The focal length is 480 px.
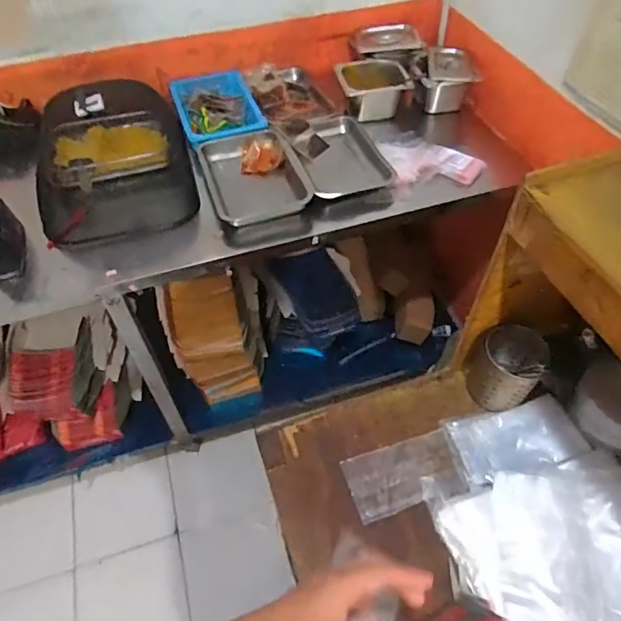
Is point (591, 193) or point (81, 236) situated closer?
point (591, 193)

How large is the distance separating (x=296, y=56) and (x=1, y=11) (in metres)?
0.740

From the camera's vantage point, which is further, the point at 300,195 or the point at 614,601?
the point at 300,195

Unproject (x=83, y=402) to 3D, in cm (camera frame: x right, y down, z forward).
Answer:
(-66.5, 26.8, 141.0)

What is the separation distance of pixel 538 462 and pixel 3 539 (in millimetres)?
1543

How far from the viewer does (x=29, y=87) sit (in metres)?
1.257

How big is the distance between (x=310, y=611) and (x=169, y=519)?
1479 millimetres

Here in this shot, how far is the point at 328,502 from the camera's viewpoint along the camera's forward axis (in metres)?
0.730

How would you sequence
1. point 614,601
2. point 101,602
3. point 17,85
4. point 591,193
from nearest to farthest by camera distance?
point 591,193
point 614,601
point 17,85
point 101,602

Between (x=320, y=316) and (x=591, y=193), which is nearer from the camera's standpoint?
(x=591, y=193)

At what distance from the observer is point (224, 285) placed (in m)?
1.286

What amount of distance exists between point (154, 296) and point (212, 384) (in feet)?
1.034

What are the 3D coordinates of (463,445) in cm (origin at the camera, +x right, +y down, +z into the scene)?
(24.1, 21.3, 76.0)

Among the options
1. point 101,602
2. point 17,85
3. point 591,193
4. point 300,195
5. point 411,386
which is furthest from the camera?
point 101,602

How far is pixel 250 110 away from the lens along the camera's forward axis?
49.76 inches

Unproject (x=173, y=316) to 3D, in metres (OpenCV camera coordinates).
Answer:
(-0.376, 0.018, 1.324)

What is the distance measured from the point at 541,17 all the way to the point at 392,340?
96.6 cm

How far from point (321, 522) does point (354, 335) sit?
3.130ft

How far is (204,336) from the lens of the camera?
1.343 meters

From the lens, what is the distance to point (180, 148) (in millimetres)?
1180

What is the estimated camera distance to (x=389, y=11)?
4.544 ft

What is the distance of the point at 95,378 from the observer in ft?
4.733

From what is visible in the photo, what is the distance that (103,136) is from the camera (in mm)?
1248
